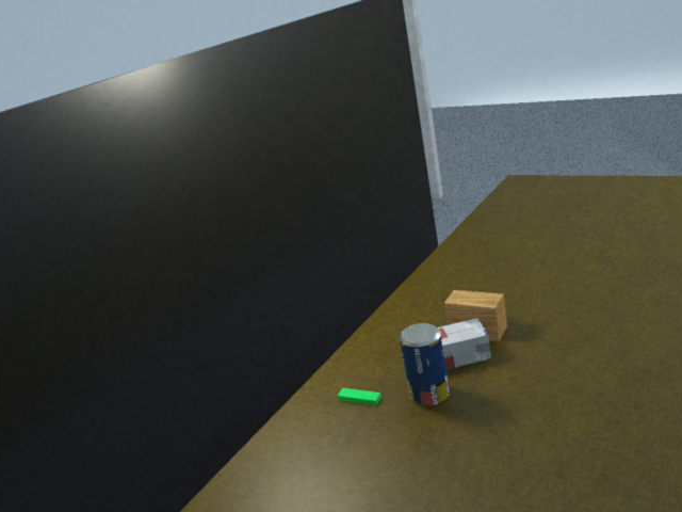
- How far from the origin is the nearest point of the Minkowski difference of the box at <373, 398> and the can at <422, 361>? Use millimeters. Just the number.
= 50
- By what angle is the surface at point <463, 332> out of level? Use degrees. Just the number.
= 0
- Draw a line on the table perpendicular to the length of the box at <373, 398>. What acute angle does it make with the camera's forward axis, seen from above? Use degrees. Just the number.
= 26
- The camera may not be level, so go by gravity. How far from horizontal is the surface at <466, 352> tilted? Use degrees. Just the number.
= 90
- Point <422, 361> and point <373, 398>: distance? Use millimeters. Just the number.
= 125
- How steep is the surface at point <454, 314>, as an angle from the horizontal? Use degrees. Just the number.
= 90
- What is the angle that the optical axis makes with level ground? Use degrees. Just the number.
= 24
